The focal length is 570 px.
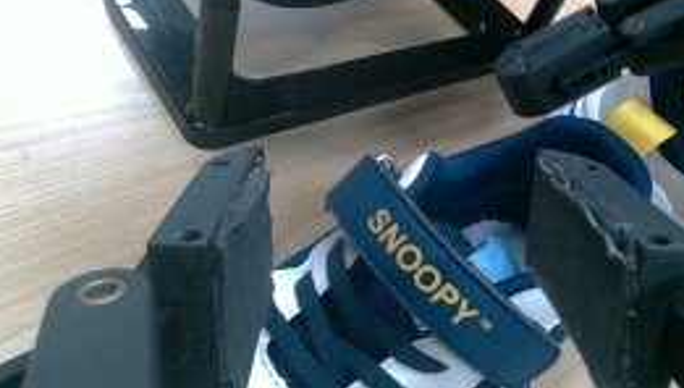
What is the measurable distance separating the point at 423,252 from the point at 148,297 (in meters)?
0.097

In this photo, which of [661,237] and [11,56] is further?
[11,56]

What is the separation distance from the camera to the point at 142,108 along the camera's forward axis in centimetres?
28.7

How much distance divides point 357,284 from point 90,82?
0.193m

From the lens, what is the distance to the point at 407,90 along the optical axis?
342mm

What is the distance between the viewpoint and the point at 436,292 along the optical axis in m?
0.157

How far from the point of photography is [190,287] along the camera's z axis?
78mm

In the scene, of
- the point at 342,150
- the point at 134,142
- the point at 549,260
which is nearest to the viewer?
the point at 549,260

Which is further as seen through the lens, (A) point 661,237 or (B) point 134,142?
(B) point 134,142

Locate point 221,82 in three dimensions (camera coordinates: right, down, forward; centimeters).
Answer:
(-5.4, -5.0, 26.1)

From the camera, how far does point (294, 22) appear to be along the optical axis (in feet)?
1.197

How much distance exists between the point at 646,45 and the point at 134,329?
0.183m

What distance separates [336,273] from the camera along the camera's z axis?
6.91 inches

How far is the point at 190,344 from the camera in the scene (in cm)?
8.1

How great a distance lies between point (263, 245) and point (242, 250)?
12mm

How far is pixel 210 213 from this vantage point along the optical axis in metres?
0.084

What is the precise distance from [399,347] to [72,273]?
0.136 m

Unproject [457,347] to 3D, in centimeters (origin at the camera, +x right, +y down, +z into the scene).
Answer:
(3.3, 4.4, 16.0)

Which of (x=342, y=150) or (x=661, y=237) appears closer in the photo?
(x=661, y=237)

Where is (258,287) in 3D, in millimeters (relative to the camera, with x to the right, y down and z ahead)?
(-14, 16, 97)

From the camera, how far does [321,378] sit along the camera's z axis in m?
0.162

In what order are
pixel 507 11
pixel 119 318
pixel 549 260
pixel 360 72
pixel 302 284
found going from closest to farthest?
1. pixel 119 318
2. pixel 549 260
3. pixel 302 284
4. pixel 360 72
5. pixel 507 11
